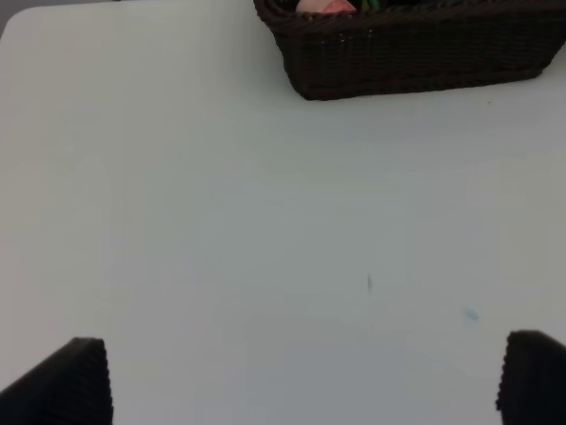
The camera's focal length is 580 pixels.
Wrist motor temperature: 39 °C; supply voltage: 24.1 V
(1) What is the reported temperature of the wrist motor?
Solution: 39 °C
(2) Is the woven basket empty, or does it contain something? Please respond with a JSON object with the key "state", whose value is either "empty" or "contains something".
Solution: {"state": "contains something"}
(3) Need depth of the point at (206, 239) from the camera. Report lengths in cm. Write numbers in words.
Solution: Forty-three centimetres.
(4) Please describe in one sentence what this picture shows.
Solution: The picture shows a mostly bare tabletop with a woven basket at the upper edge and two dark gripper fingers at the lower corners.
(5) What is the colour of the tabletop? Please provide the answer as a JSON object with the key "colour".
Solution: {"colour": "white"}
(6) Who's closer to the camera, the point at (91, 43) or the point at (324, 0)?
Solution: The point at (324, 0).
